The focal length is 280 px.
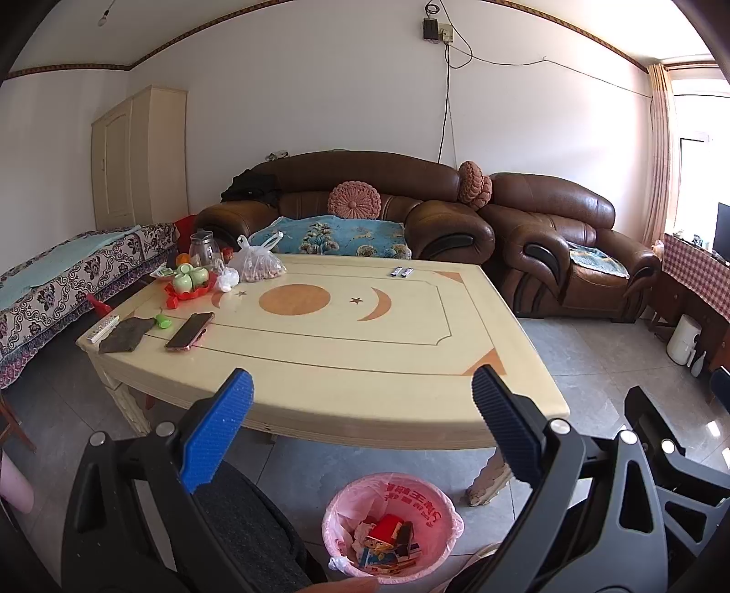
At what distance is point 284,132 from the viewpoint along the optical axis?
6.799 ft

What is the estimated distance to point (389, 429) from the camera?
427 millimetres

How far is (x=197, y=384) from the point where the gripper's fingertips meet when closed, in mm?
484

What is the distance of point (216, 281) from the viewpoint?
80.5 centimetres

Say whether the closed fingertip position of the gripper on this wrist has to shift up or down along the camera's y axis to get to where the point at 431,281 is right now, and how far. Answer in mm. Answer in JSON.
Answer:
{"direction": "up", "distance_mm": 73}

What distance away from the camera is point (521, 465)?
0.071 meters

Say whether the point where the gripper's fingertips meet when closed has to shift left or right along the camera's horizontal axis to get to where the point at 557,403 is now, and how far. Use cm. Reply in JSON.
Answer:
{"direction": "right", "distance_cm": 37.3}

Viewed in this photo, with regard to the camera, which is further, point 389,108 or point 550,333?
point 389,108

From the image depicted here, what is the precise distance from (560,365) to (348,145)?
216.0cm

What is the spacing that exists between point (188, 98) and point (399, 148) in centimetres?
231.0

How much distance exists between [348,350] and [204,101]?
9.685 feet

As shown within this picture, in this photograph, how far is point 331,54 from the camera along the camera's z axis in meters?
1.740

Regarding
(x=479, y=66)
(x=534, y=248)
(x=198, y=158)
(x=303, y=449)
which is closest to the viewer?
(x=303, y=449)

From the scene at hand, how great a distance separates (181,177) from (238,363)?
278.6 centimetres

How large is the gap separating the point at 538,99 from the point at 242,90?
2681 millimetres

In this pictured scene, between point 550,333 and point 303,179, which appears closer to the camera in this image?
point 550,333

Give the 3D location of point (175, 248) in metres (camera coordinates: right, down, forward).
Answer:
(-1.515, -0.353, 1.851)

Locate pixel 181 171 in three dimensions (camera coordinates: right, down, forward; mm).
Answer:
(-1919, -1270, 2276)

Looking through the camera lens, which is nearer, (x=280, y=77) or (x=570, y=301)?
(x=570, y=301)

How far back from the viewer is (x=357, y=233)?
5.150 feet

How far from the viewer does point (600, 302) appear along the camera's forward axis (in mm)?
1393

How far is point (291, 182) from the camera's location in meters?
1.993

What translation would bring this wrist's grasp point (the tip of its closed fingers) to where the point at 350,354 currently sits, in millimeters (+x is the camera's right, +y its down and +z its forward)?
(-30, 93, 447)

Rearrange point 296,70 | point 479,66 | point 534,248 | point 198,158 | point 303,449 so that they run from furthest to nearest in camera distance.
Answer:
point 198,158
point 296,70
point 479,66
point 534,248
point 303,449

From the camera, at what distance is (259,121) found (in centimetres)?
204.1

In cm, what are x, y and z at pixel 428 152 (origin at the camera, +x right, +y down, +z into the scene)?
(51.2, -113.5, 202.7)

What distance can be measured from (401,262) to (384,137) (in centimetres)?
147.8
